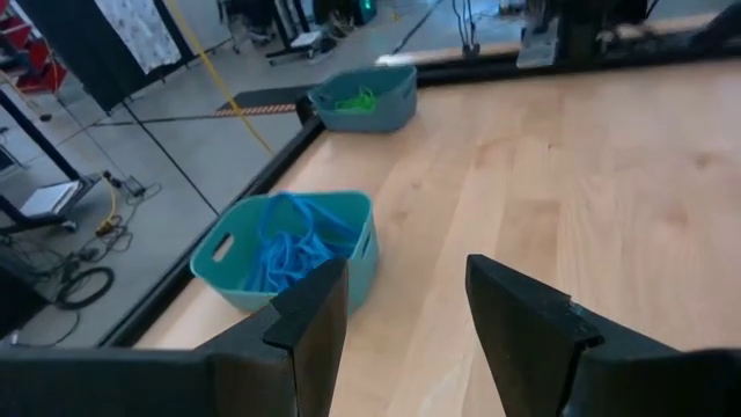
Query: Teleop here, how wide is the teal basket at (330, 93) so I can set the jaws?
Result: 6.4 inches.
Query: From the camera, how far is the teal basket at (330, 93)?
Result: 24.0 inches.
